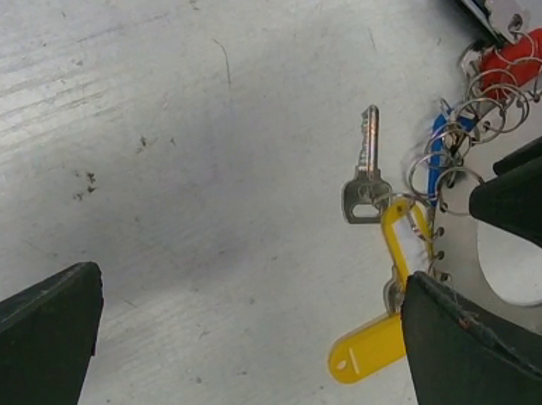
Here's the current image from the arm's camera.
Input: If a hook dragged the yellow key at x=369, y=349 horizontally until it reached the nearer side edge of the picture, would it move left or right?
(1) left
(2) right
Output: (2)
Input: To set a block down between the yellow key at x=369, y=349 and the red key at x=503, y=66 in the image, which side of the red key at x=503, y=66 should it go on, left or right?
(1) left
(2) right
Output: (1)
Input: Say someone nudges the red key at x=503, y=66 straight away from the middle of the picture. Would it slide left or right?
(1) right
(2) left
Output: (1)
